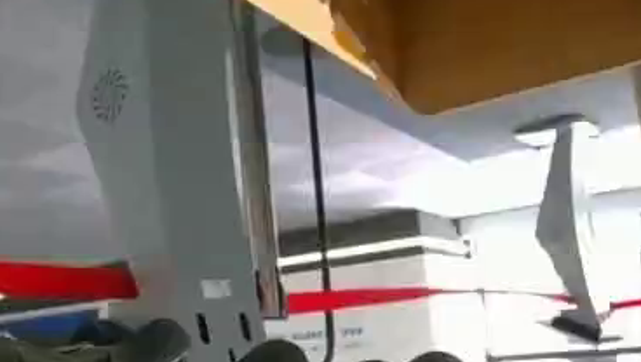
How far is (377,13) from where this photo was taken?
29.0 cm

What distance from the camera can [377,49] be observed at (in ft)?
0.928

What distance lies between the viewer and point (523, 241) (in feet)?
19.016

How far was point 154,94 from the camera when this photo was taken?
3.990 ft
